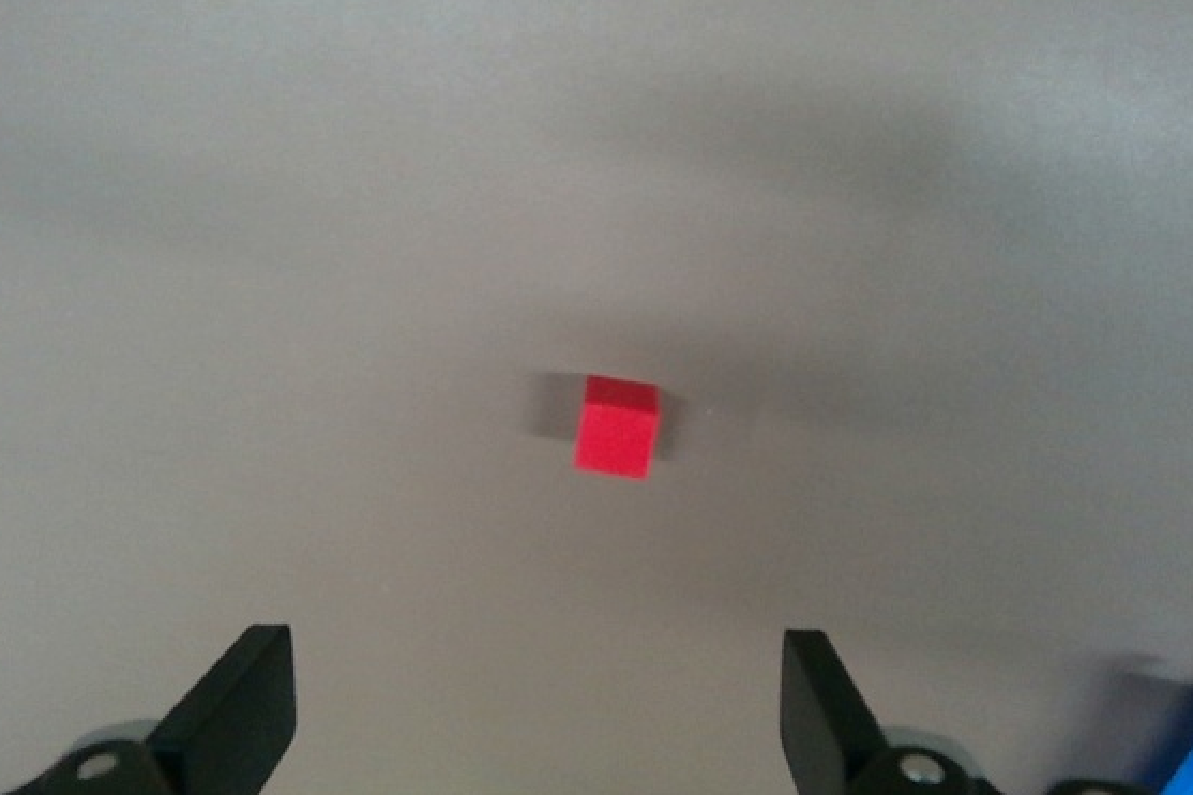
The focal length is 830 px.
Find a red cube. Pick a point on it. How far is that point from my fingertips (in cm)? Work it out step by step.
Where the fingertips would meet: at (539, 681), depth ≈ 16.4 cm
Red cube: at (620, 421), depth ≈ 37.4 cm
Ahead = object depth - fingertip depth = 37.4 - 16.4 = 21.0 cm
Right of the fingertips ≈ 2.3 cm
Down from the fingertips ≈ -3.8 cm
Straight-line distance = sqrt(ahead^2 + right^2 + down^2) = sqrt(21.0^2 + 2.3^2 + (-3.8)^2) = 21.5 cm
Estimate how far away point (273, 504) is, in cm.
43.8
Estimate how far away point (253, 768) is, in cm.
13.4
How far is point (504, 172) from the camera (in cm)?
37.0
